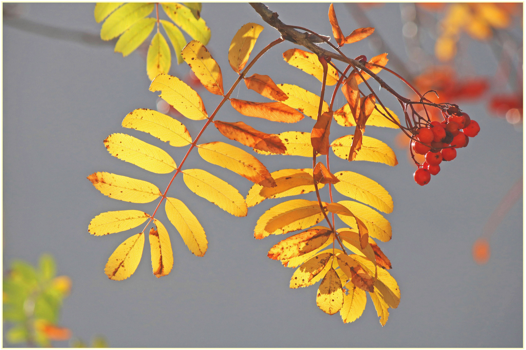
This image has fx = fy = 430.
the yellow leaflet at pixel (236,161) depth estimate: 22 cm
less depth (the point at (195,30) vs the red berry cluster at pixel (441,141)): the red berry cluster at pixel (441,141)
estimated depth of the point at (121,191): 23 cm
distance from the yellow leaflet at pixel (236,161) to the red berry cluster at pixel (441,141): 11 cm
the orange-brown leaflet at pixel (267,110) camera depth: 22 cm
camera range to the point at (255,175): 21 cm
the point at (435,142) depth estimate: 22 cm
